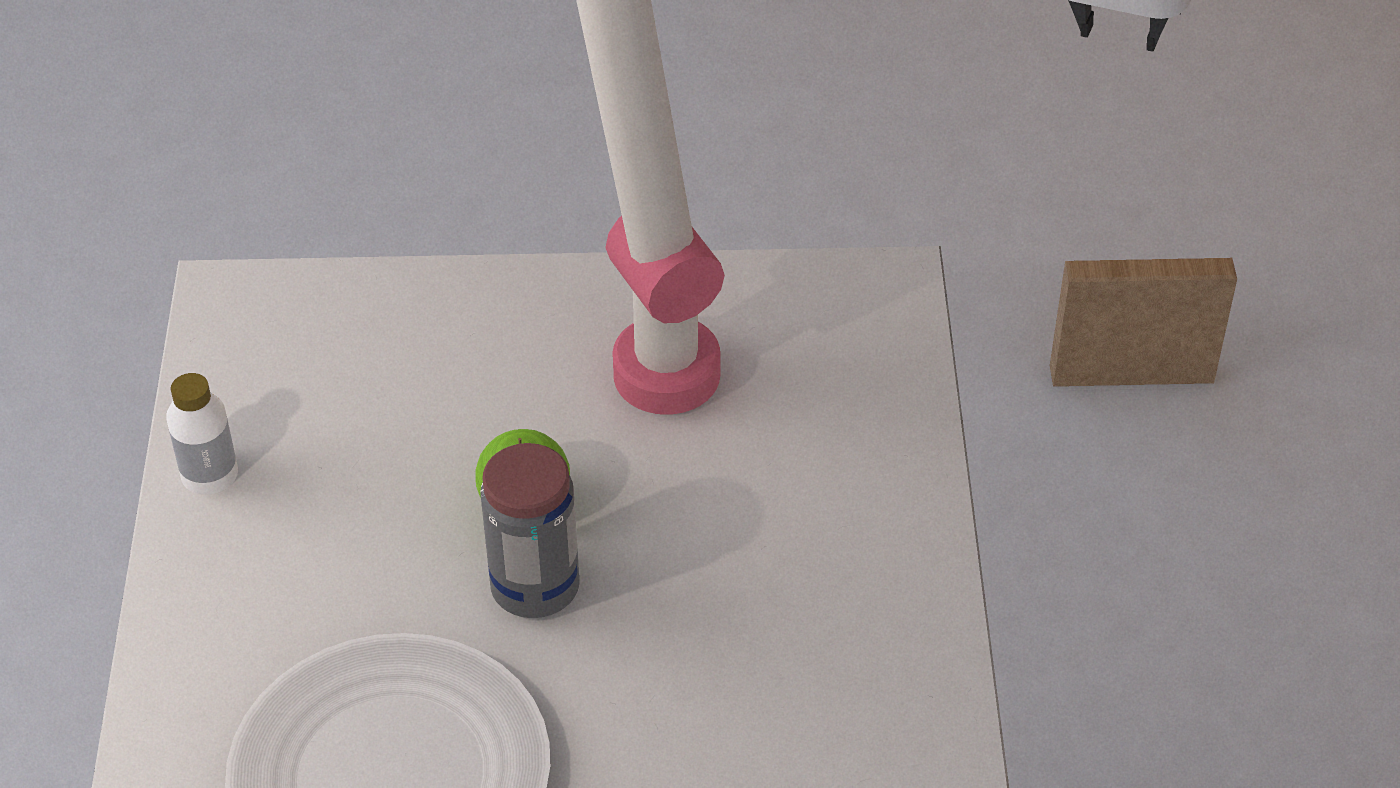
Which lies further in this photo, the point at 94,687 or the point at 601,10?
the point at 94,687

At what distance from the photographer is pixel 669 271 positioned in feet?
6.486

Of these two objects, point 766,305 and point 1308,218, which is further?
point 1308,218

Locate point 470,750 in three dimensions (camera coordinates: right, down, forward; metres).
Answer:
(-0.173, 0.269, 1.871)

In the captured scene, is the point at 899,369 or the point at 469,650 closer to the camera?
the point at 469,650

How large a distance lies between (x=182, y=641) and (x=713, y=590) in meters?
0.419

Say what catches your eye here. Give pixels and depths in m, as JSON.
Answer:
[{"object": "jar", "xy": [530, 530], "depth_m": 1.870}]

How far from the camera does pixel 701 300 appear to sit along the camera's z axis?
6.632 feet

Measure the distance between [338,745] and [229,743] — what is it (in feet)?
0.275

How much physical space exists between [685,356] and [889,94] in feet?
5.713

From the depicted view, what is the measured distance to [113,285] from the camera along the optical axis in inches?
136.92

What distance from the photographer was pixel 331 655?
1.916 meters

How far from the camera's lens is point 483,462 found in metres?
1.990

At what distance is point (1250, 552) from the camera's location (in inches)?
124.15

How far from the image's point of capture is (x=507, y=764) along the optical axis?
185.5 centimetres

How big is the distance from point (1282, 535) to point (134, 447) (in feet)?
4.915

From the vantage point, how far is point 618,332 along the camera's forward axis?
2.166 meters

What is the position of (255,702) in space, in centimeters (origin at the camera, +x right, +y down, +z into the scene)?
(-33.8, 23.4, 188.6)
